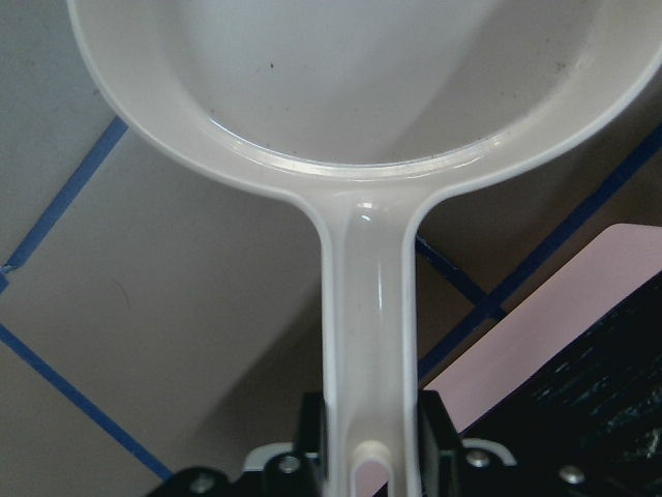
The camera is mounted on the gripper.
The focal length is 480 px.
Q: How far off is pixel 484,203 from whoever took this picture, in millimeters? Return JSON.
A: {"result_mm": 276}
Q: How far off is the black bag at pixel 611,414 from whoever took this picture, in millimeters? Return JSON.
A: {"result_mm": 189}
Q: How far off is pixel 265,282 from whoever took this picture, in millimeters? Return JSON.
A: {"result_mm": 300}
Q: How far off is pixel 614,201 from whoever took this picture, in millimeters? Return JSON.
A: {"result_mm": 268}
Q: How far off is pixel 93,71 from whoever took this picture, in millimeters? Return JSON.
A: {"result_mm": 163}
